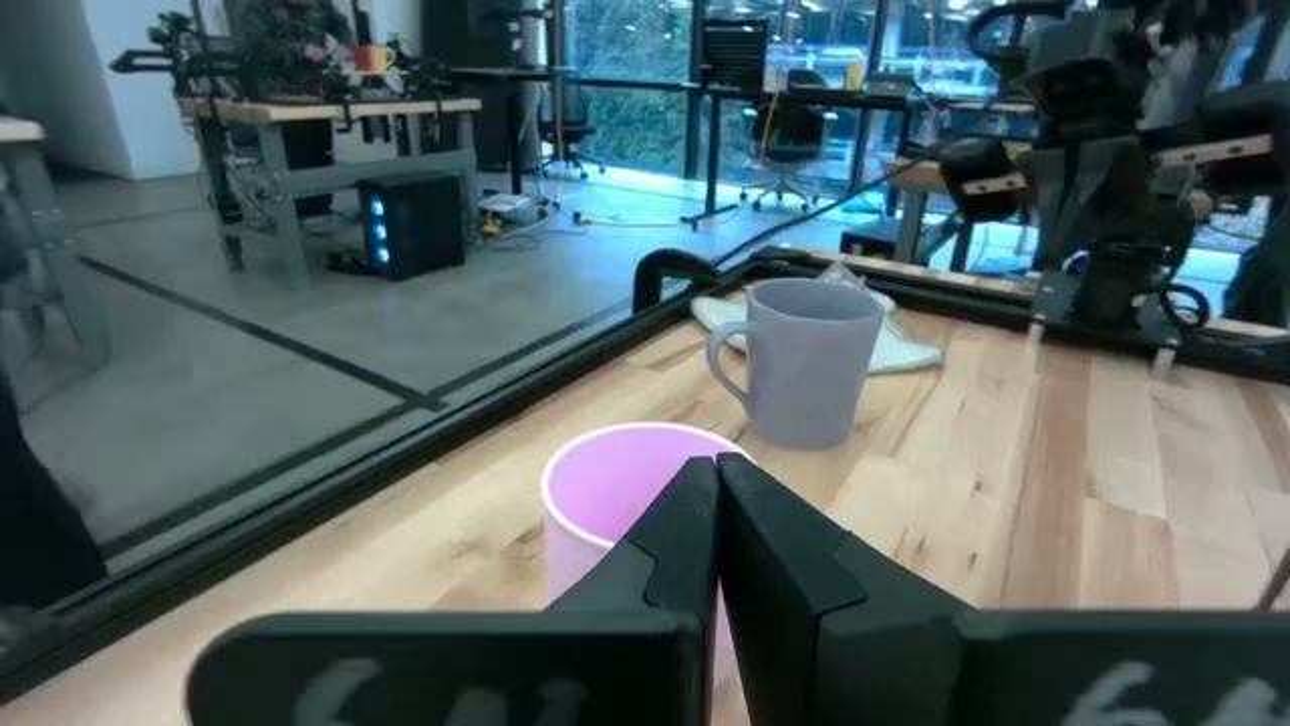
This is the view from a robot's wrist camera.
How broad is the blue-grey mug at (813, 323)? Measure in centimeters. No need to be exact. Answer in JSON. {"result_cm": 10}
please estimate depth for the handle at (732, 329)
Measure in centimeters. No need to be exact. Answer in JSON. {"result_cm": 43}
